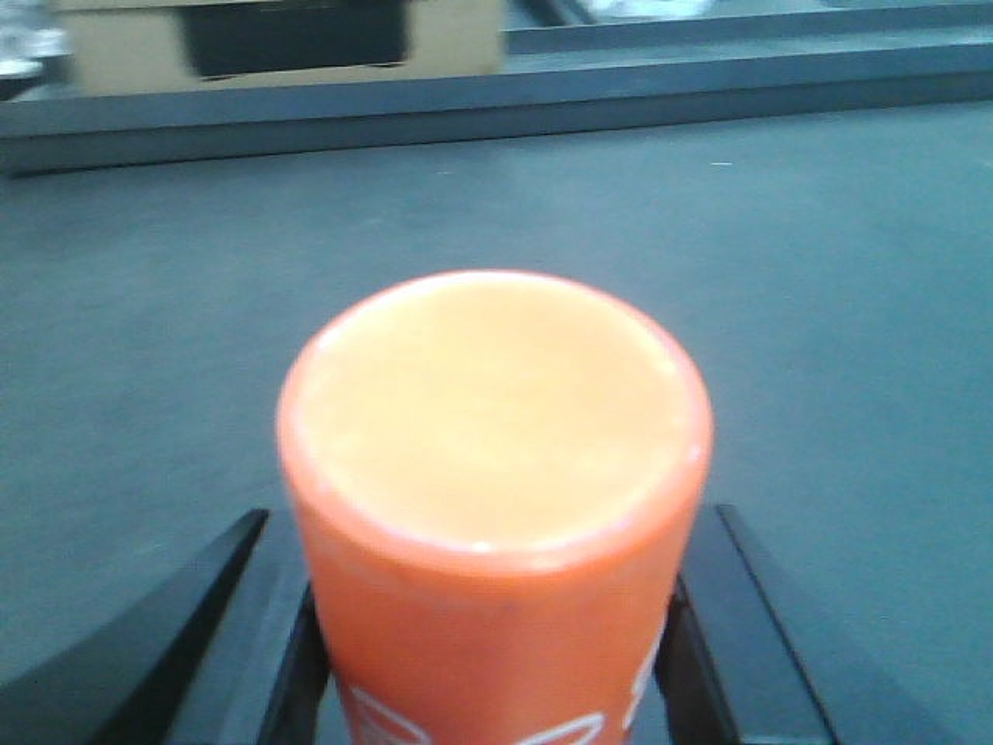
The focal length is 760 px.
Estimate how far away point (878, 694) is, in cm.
7.7
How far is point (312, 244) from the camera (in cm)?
73.3
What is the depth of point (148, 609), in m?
0.09
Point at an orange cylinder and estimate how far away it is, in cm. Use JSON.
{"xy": [494, 433], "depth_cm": 8.8}
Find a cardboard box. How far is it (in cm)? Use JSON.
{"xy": [132, 45], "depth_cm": 80.2}
